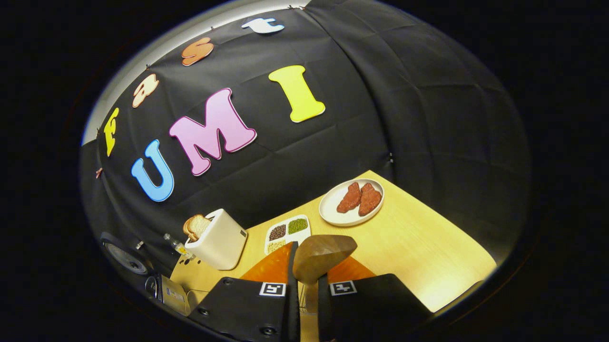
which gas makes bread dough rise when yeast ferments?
carbon dioxide makes the dough rise.
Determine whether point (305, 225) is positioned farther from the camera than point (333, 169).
No.
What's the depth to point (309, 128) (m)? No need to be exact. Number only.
0.63
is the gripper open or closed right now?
it looks closed around the handle of a wooden utensil.
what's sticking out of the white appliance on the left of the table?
slices of bread are sticking out of the top of the toaster.
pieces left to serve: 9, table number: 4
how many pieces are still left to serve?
there are 9 pieces left to serve.
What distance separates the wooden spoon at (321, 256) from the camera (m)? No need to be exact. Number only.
0.07
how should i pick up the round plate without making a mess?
grip it by the rim and keep it level so the food doesn't slide off.
